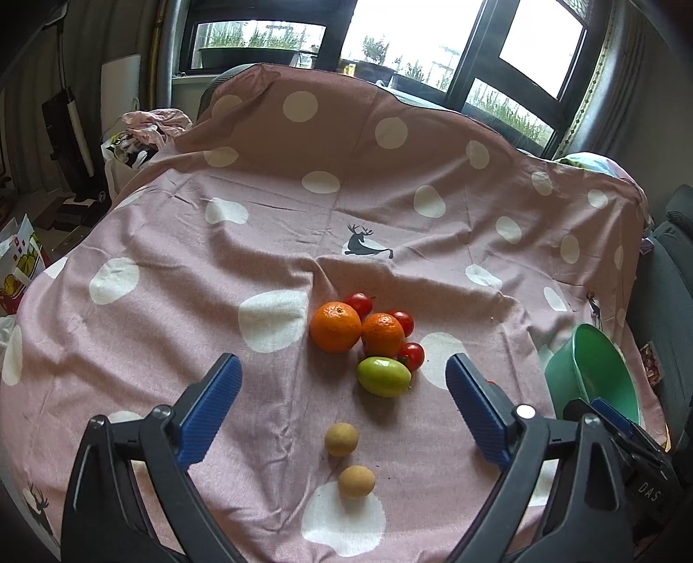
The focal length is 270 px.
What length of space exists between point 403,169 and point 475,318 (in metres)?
0.310

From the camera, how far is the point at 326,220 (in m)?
0.370

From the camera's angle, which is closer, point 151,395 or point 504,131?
point 151,395

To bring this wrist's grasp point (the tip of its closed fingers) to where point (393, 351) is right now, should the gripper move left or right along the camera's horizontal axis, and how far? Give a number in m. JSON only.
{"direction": "right", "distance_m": 0.040}

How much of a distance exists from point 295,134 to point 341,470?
51.0 centimetres

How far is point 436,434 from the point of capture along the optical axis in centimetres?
20.1

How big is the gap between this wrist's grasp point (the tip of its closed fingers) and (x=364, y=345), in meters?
0.103

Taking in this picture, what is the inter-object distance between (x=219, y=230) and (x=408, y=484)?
32.2 cm

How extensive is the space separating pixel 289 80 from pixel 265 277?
42.6 centimetres

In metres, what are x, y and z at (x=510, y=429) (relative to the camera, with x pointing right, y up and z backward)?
(0.050, -0.045, -0.061)

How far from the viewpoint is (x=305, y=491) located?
139 mm

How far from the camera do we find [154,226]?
0.269 metres

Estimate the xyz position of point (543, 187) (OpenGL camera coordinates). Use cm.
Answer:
(47.0, 23.1, -48.0)

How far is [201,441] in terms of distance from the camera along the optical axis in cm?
6.7

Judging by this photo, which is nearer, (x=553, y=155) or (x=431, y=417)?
(x=431, y=417)

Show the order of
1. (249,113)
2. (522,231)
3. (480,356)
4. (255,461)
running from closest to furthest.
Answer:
(255,461) → (480,356) → (249,113) → (522,231)

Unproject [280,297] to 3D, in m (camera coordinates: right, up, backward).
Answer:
(-0.059, -0.012, -0.231)

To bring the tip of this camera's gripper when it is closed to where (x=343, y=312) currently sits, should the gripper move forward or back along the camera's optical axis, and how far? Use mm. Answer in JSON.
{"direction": "forward", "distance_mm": 91}

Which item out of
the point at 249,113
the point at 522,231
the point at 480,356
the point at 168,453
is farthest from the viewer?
the point at 522,231

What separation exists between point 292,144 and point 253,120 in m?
0.099

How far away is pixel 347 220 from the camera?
381mm

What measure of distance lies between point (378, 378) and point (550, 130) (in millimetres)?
1586

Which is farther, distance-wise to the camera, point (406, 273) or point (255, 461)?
point (406, 273)

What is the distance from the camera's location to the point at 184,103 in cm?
71.8

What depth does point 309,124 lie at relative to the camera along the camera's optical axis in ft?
1.434

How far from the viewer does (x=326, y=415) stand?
19.6 cm

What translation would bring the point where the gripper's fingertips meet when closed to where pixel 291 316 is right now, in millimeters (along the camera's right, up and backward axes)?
(-46, 8, -87)
